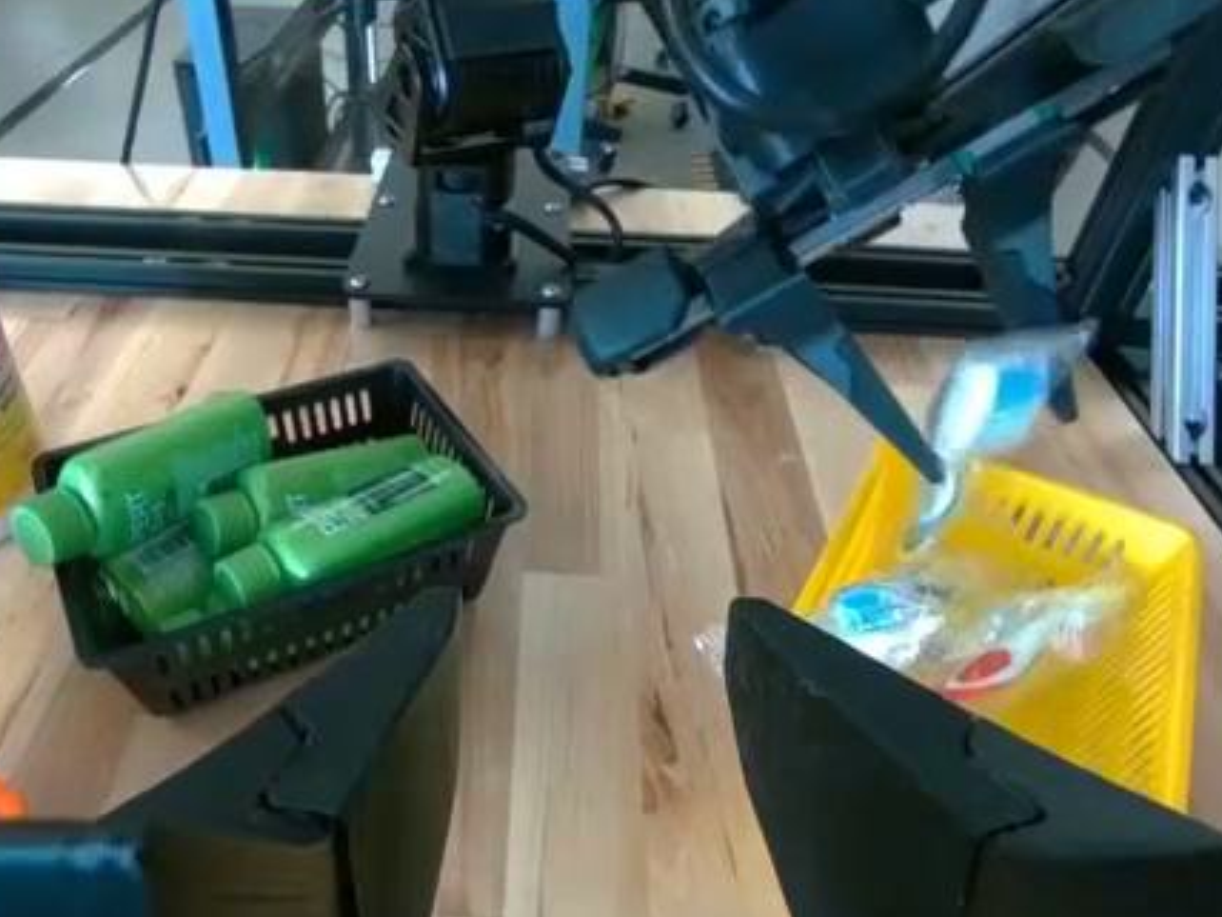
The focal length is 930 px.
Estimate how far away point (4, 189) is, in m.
0.614
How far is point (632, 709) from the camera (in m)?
0.335
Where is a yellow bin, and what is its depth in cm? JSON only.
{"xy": [1109, 715], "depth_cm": 31.1}
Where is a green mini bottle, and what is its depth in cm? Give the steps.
Pixel: (138, 481)
Edges: (18, 539), (266, 429)
Size in pixels = √((266 - 18)² + (539 - 429)²) = 271 px
Physical size ≈ 9.6 cm
Depth = focal length × physical size / size in pixels = 930 × 9.6 / 271 = 32.9 cm
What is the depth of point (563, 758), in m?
0.319
